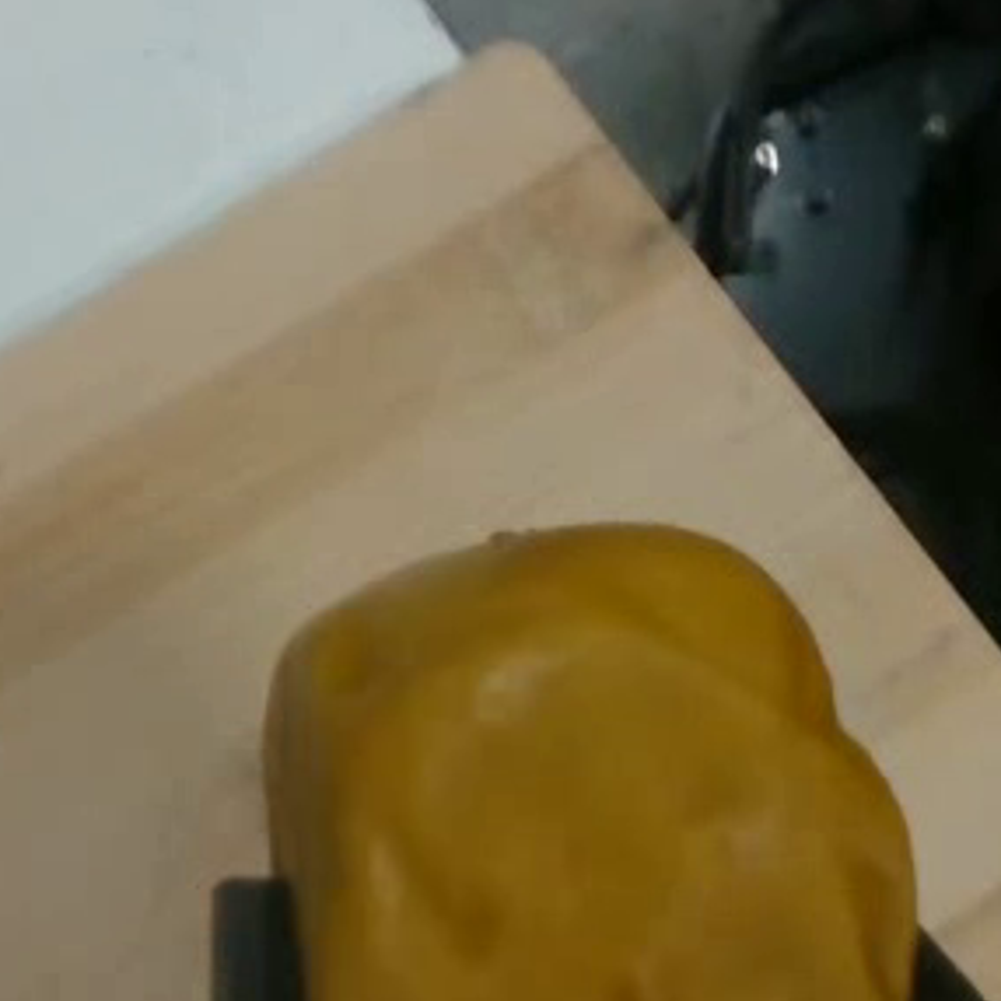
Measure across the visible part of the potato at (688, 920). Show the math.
Physical size ≈ 4.4 cm
Edge pixels: (302, 942), (913, 908)
Size in the image = √((913 - 302)² + (942 - 908)²) = 612 px
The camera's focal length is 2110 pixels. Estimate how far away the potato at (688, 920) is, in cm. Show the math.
Distance = focal length × physical size / size in the image = 2110 × 4.4 / 612 = 15.2 cm
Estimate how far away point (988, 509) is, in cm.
72.5
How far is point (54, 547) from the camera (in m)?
0.309
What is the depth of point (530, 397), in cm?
31.5
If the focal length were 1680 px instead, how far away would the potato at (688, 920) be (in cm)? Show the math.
Distance = focal length × physical size / size in the image = 1680 × 4.4 / 612 = 12.1 cm
